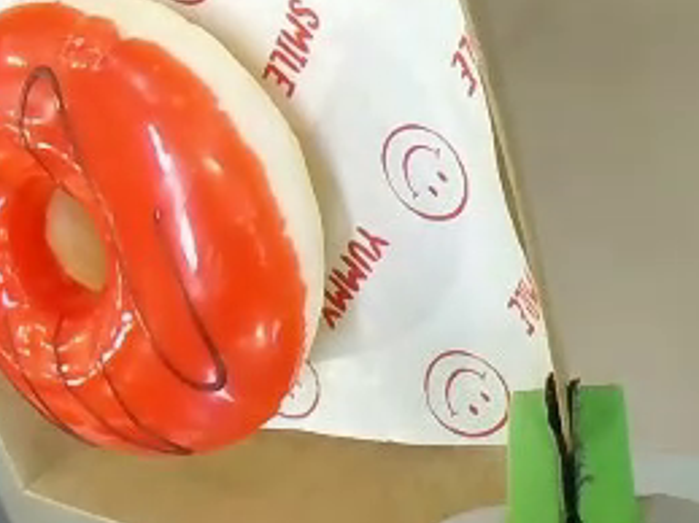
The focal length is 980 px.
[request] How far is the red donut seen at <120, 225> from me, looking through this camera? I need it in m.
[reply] 0.155 m
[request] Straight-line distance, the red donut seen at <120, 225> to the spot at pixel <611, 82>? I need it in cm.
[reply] 31.6 cm
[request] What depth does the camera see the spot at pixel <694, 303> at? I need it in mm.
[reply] 466 mm
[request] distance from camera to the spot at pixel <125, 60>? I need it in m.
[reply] 0.147 m
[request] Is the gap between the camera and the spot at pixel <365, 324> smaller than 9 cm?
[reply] no
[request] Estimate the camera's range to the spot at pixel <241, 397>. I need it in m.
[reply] 0.163 m
